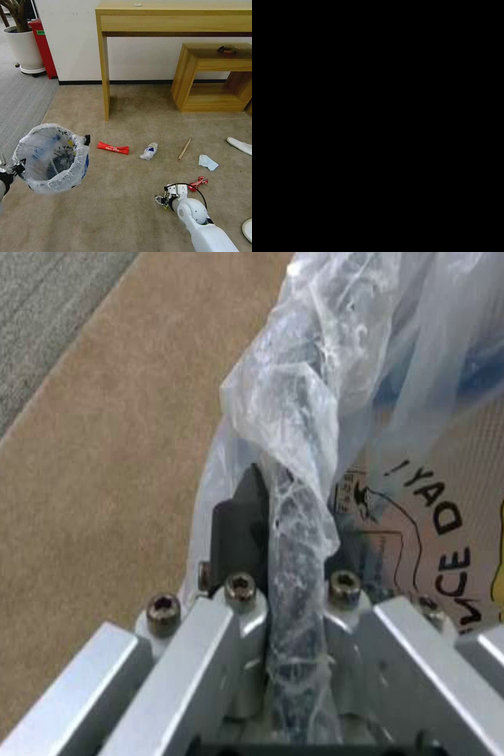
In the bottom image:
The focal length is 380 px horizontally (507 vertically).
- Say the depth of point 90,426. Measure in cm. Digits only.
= 54.2
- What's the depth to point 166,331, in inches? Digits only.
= 26.0
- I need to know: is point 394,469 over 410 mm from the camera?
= No
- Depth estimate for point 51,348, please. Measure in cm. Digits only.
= 57.2
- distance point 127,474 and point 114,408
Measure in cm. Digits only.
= 8.9
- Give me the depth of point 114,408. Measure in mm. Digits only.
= 566
